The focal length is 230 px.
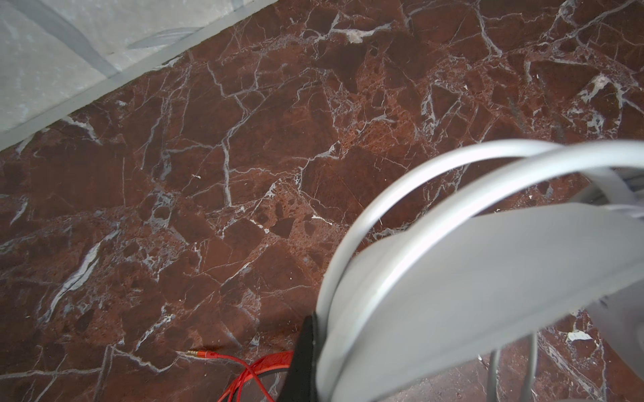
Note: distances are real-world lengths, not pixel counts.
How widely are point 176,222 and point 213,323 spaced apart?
12.4 cm

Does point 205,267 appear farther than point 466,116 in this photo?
No

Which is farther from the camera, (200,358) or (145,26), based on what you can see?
(145,26)

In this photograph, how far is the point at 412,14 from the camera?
0.322 meters

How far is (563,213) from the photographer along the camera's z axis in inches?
2.86

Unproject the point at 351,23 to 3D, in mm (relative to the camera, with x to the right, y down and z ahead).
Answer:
(43, -233, 319)

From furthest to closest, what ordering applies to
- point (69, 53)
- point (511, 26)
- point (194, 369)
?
point (511, 26) > point (69, 53) > point (194, 369)

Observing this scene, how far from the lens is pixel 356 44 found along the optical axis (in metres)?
0.316

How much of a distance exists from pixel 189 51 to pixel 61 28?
129 millimetres

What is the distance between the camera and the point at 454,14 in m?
0.323

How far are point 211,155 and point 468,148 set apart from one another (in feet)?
0.957

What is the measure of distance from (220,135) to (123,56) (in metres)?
0.182

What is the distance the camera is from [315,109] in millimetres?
303

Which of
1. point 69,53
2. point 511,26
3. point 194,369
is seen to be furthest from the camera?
point 511,26

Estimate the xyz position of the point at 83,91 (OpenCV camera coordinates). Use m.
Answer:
(-0.333, -0.143, 0.316)

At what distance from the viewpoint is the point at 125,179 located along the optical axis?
0.289 m

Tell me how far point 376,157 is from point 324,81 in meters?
0.121

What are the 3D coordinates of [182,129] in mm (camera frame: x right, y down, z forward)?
(-182, -87, 298)

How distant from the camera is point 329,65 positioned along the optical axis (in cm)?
31.1

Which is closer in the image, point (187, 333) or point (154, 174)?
point (187, 333)

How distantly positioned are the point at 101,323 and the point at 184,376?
0.116 metres

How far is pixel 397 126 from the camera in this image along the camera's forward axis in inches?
11.84

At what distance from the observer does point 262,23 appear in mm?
319
